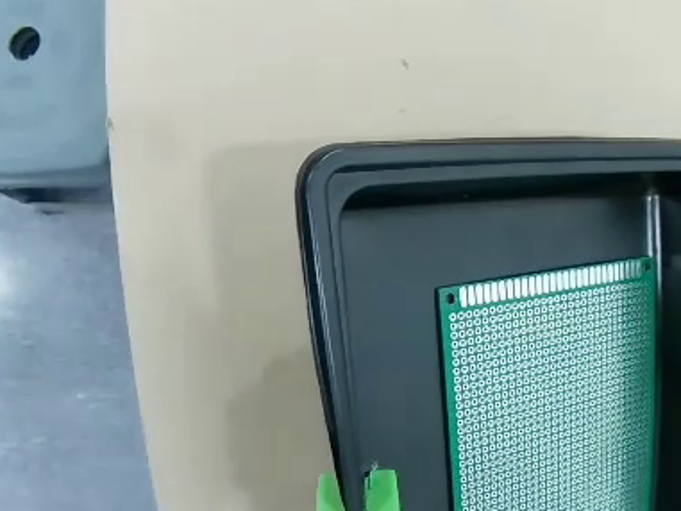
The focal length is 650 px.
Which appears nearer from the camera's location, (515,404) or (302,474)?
(515,404)

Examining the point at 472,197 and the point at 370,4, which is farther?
the point at 370,4

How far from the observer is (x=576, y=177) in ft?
0.52

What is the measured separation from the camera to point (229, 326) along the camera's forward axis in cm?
20.7

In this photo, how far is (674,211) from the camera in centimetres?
18.3

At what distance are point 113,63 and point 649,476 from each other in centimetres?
22.6

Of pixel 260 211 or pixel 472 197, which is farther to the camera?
pixel 260 211

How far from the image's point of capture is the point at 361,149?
0.14m

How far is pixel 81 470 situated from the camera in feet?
3.40

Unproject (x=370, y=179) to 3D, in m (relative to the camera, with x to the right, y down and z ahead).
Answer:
(0.006, -0.016, 0.138)

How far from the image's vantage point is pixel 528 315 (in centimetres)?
17.7

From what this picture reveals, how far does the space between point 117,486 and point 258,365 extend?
38.80 inches

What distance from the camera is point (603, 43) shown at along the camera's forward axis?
0.22 m

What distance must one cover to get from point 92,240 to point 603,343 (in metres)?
0.97

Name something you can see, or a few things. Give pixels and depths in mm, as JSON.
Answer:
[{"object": "BCB", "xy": [553, 420], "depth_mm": 182}, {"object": "ESD tray", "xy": [519, 154], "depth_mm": 147}]

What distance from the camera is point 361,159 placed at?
13.5cm

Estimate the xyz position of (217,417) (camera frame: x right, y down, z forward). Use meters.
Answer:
(-0.041, 0.053, 0.208)

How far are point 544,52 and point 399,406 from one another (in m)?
0.13
